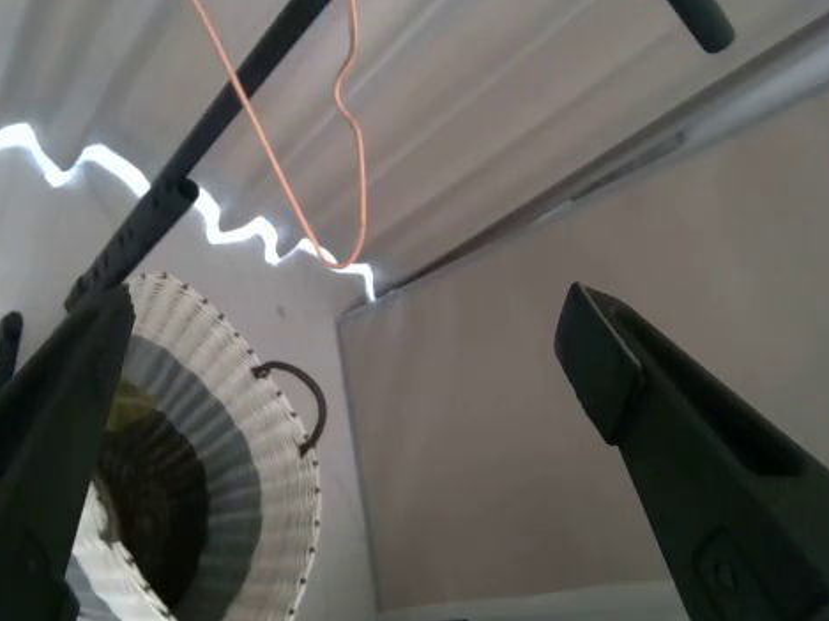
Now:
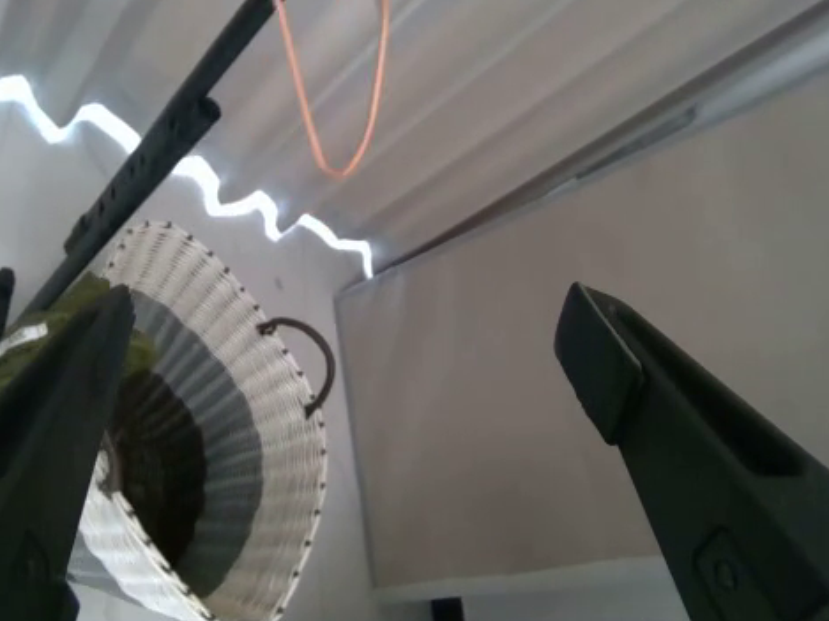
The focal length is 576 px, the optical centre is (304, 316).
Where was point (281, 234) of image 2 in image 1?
[281, 258]
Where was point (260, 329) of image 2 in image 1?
[255, 372]
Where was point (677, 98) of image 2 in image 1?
[668, 121]
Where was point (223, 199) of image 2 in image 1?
[224, 227]
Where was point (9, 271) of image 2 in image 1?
[17, 315]
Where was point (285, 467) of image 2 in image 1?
[282, 504]
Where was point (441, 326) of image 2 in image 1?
[440, 350]
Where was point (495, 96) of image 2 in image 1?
[487, 124]
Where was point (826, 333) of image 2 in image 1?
[815, 360]
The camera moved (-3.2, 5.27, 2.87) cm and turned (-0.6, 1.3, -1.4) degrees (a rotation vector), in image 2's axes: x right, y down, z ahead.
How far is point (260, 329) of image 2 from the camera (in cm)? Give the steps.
Same point in image 1: (255, 372)
Lens distortion: small
With the camera's turn undone = (255, 372) rotated by (0.6, -1.3, 1.4) degrees = (241, 365)
Shift in y = 365 − 329 = 36 px
Pixels from centre = 365 − 316 = 49 px
Depth = (focal length × move down − pixels from centre × move ahead) ÷ shift = (576 × 5.27 − 49 × 2.87) ÷ 36 = (3035.52 − 140.63) ÷ 36 = 2894.89 ÷ 36 = 80.4 cm
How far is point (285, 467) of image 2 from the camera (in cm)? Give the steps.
Same point in image 1: (282, 504)
Lens distortion: small
With the camera's turn undone = (282, 504) rotated by (0.6, -1.3, 1.4) degrees = (264, 497)
Shift in y = 497 − 467 = 30 px
Pixels from centre = 497 − 316 = 181 px
Depth = (focal length × move down − pixels from centre × move ahead) ÷ shift = (576 × 5.27 − 181 × 2.87) ÷ 30 = (3035.52 − 519.47) ÷ 30 = 2516.05 ÷ 30 = 83.9 cm
